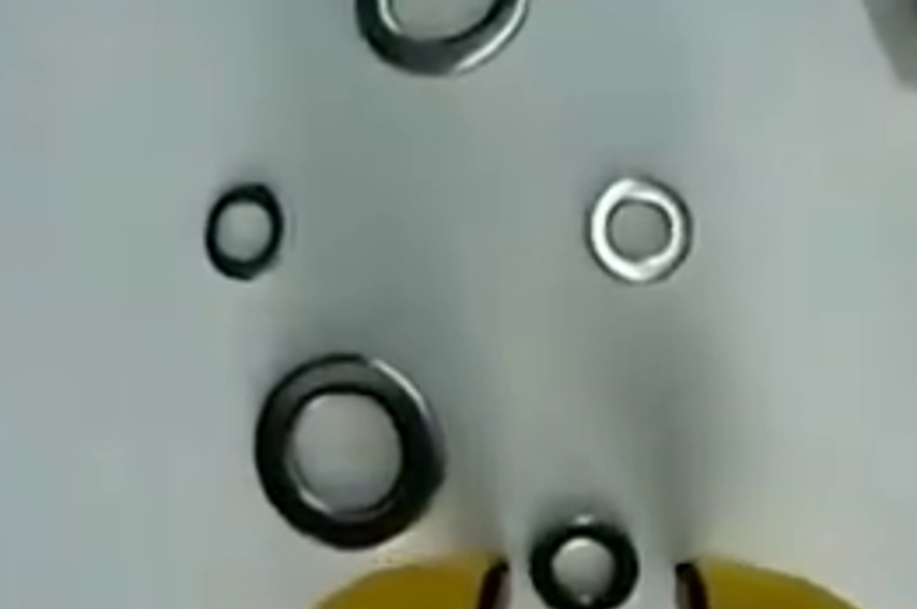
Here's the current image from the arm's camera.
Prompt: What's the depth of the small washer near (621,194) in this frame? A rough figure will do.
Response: 0.13 m

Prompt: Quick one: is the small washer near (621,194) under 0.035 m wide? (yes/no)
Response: yes

